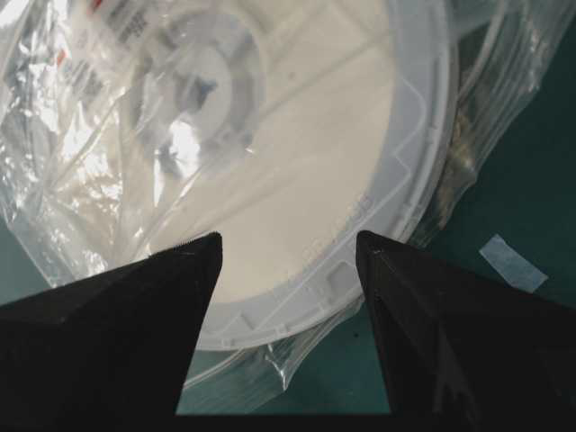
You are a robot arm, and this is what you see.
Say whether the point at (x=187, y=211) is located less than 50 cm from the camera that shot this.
Yes.

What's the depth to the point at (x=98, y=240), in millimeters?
Around 235 mm.

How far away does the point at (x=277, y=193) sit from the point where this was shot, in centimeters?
Around 19.1 cm.

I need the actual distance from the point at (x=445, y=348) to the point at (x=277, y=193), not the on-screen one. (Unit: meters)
Around 0.117 m.

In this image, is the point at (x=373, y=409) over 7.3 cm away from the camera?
Yes.

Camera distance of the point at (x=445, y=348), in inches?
Around 3.2 in.

